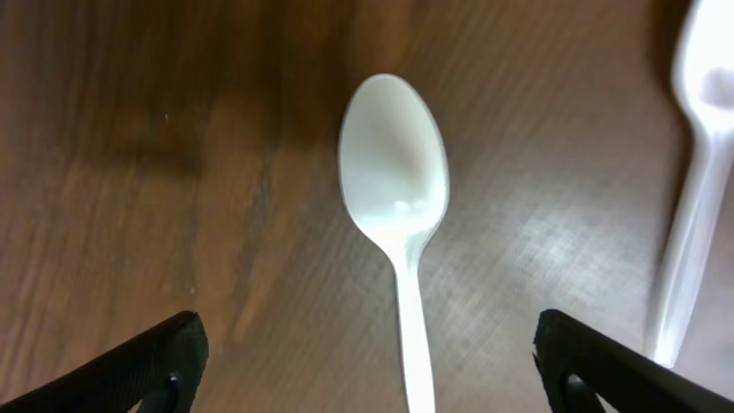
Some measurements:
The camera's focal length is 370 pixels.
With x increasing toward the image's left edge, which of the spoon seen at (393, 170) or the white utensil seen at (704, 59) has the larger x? the spoon
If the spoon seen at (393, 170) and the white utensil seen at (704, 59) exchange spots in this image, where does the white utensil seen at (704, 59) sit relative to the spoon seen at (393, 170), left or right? left
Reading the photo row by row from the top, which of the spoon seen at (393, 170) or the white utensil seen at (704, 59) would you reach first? the white utensil
